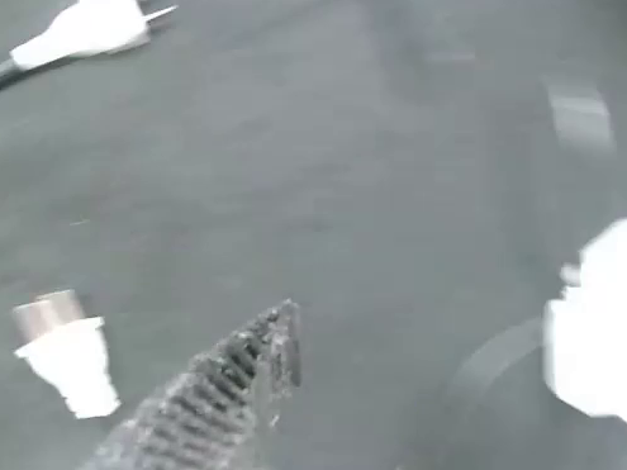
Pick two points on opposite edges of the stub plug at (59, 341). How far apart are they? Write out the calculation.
Actual size ≈ 5.5 cm
Endpoints: (49, 292), (76, 418)
Apparent size = √((76 - 49)² + (418 - 292)²) = 129 px
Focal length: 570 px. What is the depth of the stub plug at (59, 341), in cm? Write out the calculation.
Distance = focal length × actual size / apparent size = 570 × 5.5 / 129 = 24.3 cm
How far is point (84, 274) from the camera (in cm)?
25.4
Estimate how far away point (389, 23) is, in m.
0.297
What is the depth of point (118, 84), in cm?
26.4
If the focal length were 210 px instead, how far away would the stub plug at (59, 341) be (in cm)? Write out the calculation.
Distance = focal length × actual size / apparent size = 210 × 5.5 / 129 = 9.0 cm
